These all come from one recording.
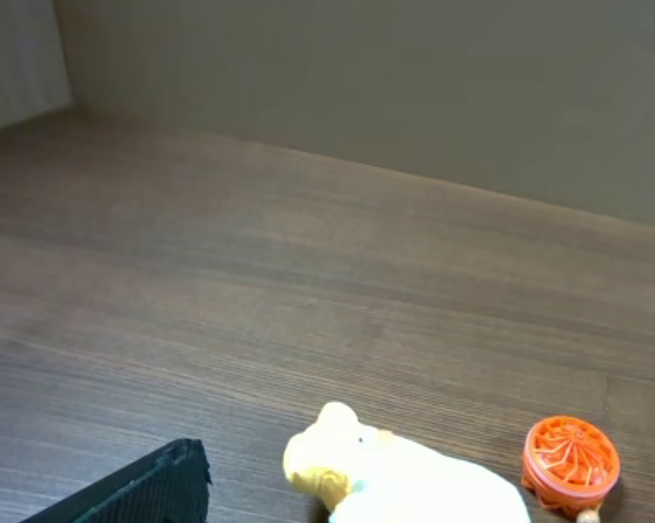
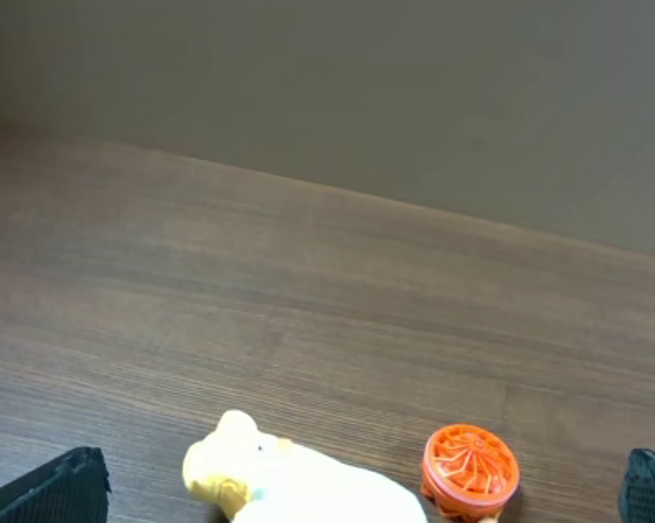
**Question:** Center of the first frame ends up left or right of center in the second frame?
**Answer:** Left

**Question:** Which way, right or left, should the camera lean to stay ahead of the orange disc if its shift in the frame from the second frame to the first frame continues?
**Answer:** Right

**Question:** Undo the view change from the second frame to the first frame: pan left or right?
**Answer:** Right

